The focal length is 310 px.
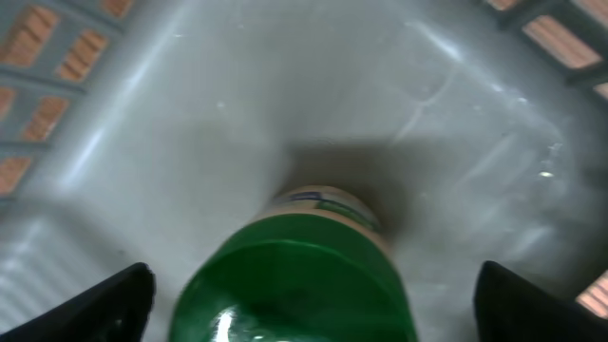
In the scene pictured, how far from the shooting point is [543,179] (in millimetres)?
144

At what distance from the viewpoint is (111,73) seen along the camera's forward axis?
0.526 feet

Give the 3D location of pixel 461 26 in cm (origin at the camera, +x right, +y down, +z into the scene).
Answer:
(7.0, -6.6, 13.8)

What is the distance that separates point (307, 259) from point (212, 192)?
105 mm

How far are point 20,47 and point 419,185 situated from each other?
182 mm

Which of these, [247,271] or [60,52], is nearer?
[247,271]

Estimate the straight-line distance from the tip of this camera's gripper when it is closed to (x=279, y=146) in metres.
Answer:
0.081

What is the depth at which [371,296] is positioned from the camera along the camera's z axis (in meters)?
0.077

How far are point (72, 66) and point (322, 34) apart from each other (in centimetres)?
12.0

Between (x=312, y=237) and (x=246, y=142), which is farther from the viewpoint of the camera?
(x=246, y=142)

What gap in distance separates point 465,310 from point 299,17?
140 mm

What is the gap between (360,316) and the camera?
0.251 ft

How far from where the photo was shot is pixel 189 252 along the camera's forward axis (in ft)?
0.573

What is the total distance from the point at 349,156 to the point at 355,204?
29 mm

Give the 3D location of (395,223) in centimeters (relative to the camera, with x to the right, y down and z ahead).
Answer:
(4.6, 2.6, 15.7)

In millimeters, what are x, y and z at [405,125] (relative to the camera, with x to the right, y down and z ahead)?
(49, -22, 151)

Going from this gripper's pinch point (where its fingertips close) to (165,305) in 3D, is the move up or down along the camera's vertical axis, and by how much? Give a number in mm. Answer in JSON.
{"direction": "down", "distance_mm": 45}

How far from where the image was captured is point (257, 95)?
0.159m

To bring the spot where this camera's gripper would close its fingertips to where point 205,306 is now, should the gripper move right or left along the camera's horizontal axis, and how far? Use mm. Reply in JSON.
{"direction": "left", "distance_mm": 26}

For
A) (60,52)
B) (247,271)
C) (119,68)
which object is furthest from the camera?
(119,68)

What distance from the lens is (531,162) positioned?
0.472ft

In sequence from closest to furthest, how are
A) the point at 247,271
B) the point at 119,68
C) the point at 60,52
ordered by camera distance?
the point at 247,271
the point at 60,52
the point at 119,68

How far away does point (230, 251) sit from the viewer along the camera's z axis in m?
0.082

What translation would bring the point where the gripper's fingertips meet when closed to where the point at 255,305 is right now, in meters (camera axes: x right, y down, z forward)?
(-0.012, 0.000, -0.017)

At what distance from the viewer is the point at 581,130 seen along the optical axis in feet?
0.447

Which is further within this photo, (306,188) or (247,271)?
(306,188)
